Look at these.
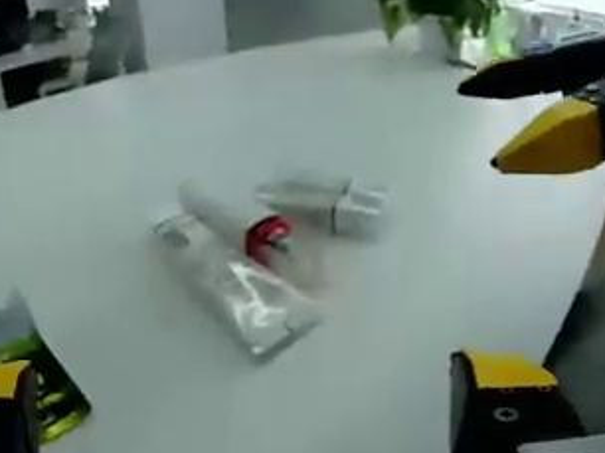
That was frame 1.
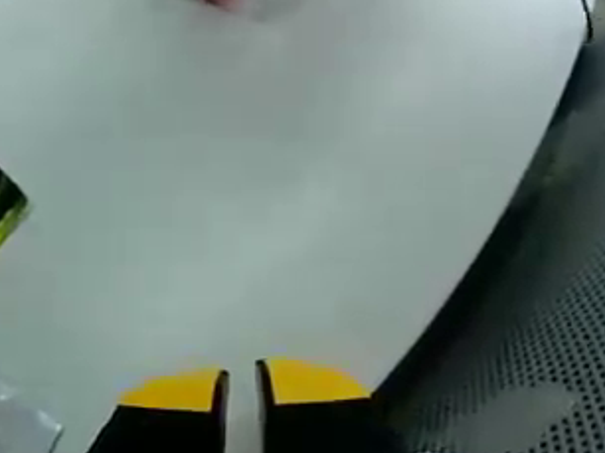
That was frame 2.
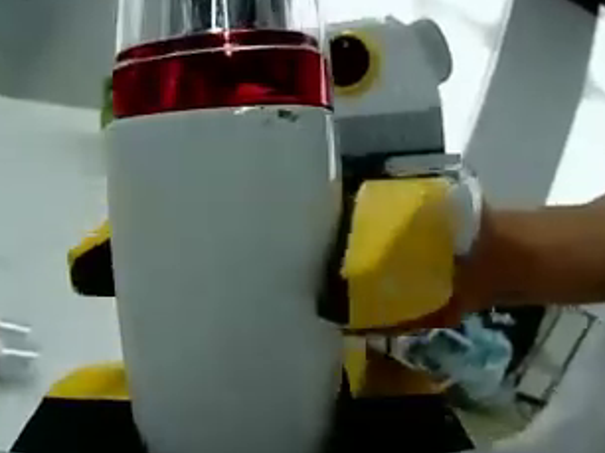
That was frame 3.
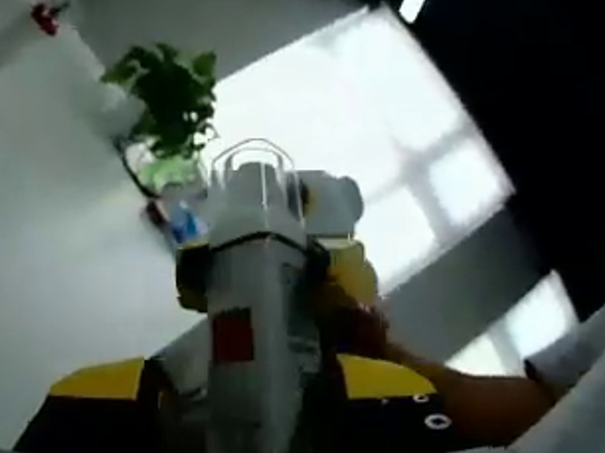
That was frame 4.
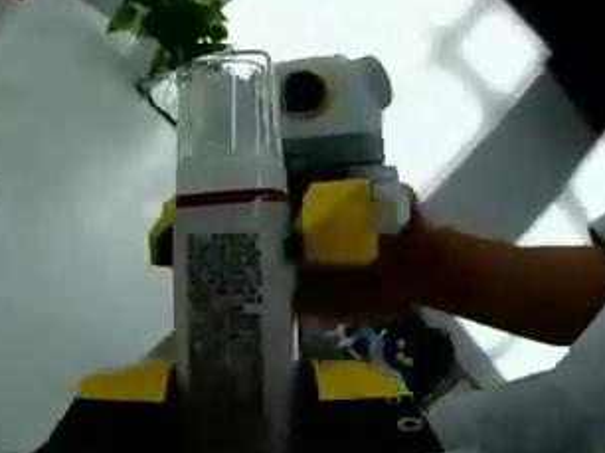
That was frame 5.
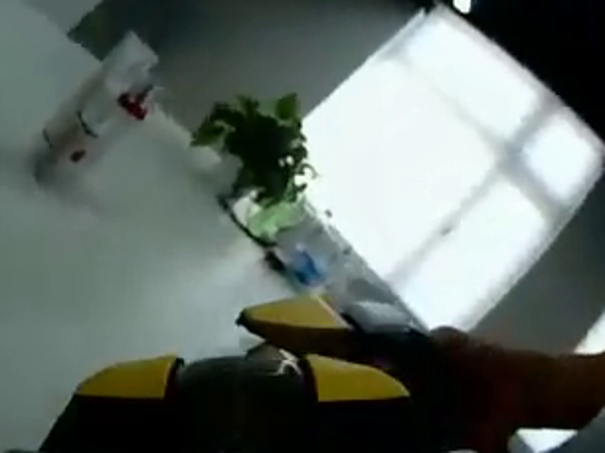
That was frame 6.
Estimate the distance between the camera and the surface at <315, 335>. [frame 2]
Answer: Around 154 mm.
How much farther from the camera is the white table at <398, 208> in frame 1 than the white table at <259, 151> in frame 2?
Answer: 228 mm.
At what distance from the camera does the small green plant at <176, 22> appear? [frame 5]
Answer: Around 1067 mm.
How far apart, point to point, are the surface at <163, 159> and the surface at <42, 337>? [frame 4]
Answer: Around 1067 mm.
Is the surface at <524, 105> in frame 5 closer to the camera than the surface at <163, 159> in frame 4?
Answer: No.
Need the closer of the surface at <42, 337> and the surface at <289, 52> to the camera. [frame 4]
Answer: The surface at <42, 337>.
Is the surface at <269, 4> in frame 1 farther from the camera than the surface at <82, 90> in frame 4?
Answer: Yes.
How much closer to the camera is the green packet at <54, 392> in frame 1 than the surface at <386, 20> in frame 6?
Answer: 2535 mm.
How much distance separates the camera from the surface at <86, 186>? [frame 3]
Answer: Around 763 mm.
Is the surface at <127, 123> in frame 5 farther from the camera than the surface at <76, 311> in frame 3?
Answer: Yes.
